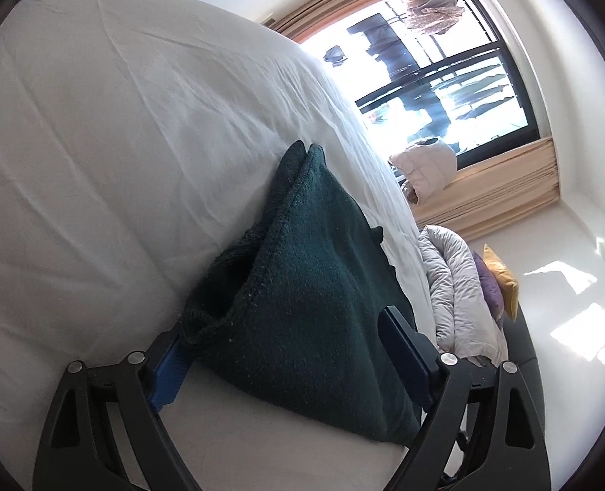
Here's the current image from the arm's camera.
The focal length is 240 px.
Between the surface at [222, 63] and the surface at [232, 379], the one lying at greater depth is the surface at [222, 63].
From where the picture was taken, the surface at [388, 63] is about 212.5 centimetres away.
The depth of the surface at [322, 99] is 51.5 centimetres.
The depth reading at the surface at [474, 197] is 242.9 centimetres.
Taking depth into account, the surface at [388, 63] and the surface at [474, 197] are 189.9 centimetres apart.
